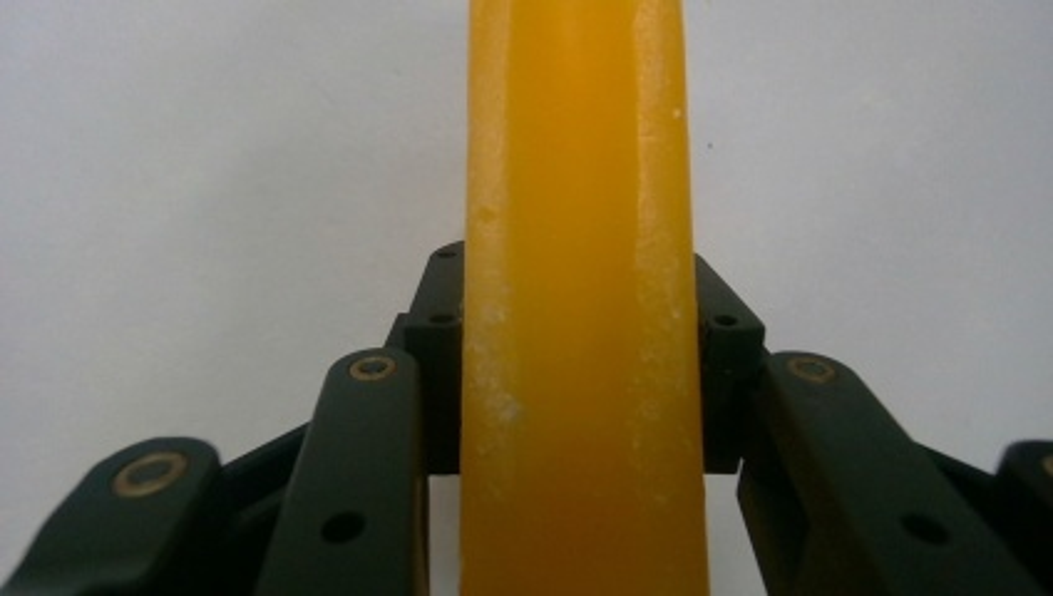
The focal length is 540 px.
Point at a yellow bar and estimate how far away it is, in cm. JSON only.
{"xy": [582, 492], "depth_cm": 6.9}
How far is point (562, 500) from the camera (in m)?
0.07
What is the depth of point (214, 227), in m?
0.14
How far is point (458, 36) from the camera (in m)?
0.15
